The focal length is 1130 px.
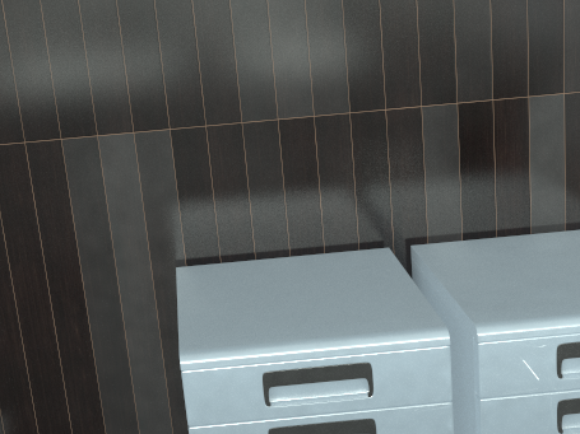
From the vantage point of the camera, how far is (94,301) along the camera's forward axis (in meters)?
2.48

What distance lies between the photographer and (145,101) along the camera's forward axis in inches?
93.2

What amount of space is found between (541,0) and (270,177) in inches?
26.5

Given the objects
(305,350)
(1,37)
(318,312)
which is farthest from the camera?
(1,37)

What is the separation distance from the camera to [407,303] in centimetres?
211

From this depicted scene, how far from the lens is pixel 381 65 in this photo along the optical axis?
2401 millimetres

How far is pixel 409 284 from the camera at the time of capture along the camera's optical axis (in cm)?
222

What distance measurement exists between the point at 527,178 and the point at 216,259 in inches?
27.6

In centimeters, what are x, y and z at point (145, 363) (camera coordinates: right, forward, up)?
(-33, 254, -33)

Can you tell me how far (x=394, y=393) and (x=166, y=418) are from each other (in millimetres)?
778

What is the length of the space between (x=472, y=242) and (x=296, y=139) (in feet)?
1.46

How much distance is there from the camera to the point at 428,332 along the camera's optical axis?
197 cm

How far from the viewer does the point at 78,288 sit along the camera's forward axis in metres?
2.47

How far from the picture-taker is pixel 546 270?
225 cm

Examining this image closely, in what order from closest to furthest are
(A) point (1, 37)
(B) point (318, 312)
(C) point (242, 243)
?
(B) point (318, 312), (A) point (1, 37), (C) point (242, 243)

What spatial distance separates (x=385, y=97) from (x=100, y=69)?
0.60 metres

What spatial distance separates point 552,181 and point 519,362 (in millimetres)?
641

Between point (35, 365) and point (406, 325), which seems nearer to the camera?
point (406, 325)

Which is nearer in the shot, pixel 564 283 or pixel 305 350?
pixel 305 350

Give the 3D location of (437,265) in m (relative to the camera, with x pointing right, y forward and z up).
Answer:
(0.30, 2.33, -0.10)

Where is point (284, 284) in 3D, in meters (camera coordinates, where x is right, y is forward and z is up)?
(-0.01, 2.27, -0.14)

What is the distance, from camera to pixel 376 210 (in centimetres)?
249

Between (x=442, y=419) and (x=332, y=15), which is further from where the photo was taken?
(x=332, y=15)
